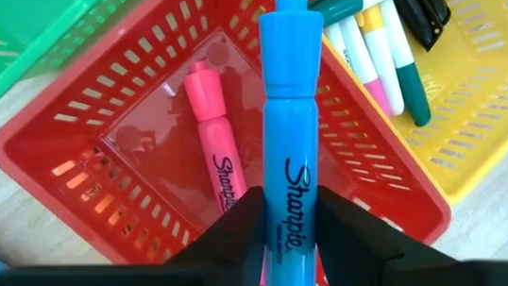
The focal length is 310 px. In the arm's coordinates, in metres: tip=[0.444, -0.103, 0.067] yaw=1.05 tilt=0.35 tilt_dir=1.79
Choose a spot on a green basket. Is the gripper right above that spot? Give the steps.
Green basket: pixel (28, 13)
Going straight down, the gripper lands at: (284, 196)
Error right in the image ≈ -0.105 m
Error up in the image ≈ 0.078 m
Image right, in the arm's axes = (cos(yaw), sin(yaw)) = (cos(1.05), sin(1.05)) = (0.498, 0.867)
Image up, in the arm's axes = (-sin(yaw), cos(yaw)) = (-0.867, 0.498)
Move = error right × image right + error up × image up = -0.105 × (0.498, 0.867) + 0.078 × (-0.867, 0.498) = (-0.120, -0.052) m
Goal = tip + move = (0.444, -0.103) + (-0.120, -0.052) = (0.324, -0.155) m
Length of the move = √((-0.120)² + (-0.052)²) = 0.131 m
Lined up (within 0.02 m)? 0.131 ≥ 0.02, so no
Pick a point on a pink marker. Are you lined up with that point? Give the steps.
Pink marker: pixel (202, 80)
Going straight down, the gripper lands at: (284, 196)
Error right in the image ≈ -0.023 m
Error up in the image ≈ 0.046 m
Image right, in the arm's axes = (cos(yaw), sin(yaw)) = (cos(1.05), sin(1.05)) = (0.498, 0.867)
Image up, in the arm's axes = (-sin(yaw), cos(yaw)) = (-0.867, 0.498)
Move = error right × image right + error up × image up = -0.023 × (0.498, 0.867) + 0.046 × (-0.867, 0.498) = (-0.051, 0.003) m
Goal = tip + move = (0.444, -0.103) + (-0.051, 0.003) = (0.393, -0.100) m
Length of the move = √((-0.051)² + 0.003²) = 0.051 m
Lined up (within 0.02 m)? 0.051 ≥ 0.02, so no
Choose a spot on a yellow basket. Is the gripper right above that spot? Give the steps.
Yellow basket: pixel (487, 66)
Going straight down, the gripper lands at: (284, 196)
Error right in the image ≈ 0.153 m
Error up in the image ≈ 0.057 m
Image right, in the arm's axes = (cos(yaw), sin(yaw)) = (cos(1.05), sin(1.05)) = (0.498, 0.867)
Image up, in the arm's axes = (-sin(yaw), cos(yaw)) = (-0.867, 0.498)
Move = error right × image right + error up × image up = 0.153 × (0.498, 0.867) + 0.057 × (-0.867, 0.498) = (0.027, 0.161) m
Goal = tip + move = (0.444, -0.103) + (0.027, 0.161) = (0.471, 0.058) m
Length of the move = √(0.027² + 0.161²) = 0.163 m
Lined up (within 0.02 m)? 0.163 ≥ 0.02, so no
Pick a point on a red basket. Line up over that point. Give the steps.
Red basket: pixel (97, 148)
Going straight down, the gripper lands at: (284, 196)
Error right in the image ≈ -0.076 m
Error up in the image ≈ 0.010 m
Image right, in the arm's axes = (cos(yaw), sin(yaw)) = (cos(1.05), sin(1.05)) = (0.498, 0.867)
Image up, in the arm's axes = (-sin(yaw), cos(yaw)) = (-0.867, 0.498)
Move = error right × image right + error up × image up = -0.076 × (0.498, 0.867) + 0.010 × (-0.867, 0.498) = (-0.047, -0.061) m
Goal = tip + move = (0.444, -0.103) + (-0.047, -0.061) = (0.397, -0.164) m
Length of the move = √((-0.047)² + (-0.061)²) = 0.077 m
Lined up before the move (within 0.02 m)? 0.077 ≥ 0.02, so no
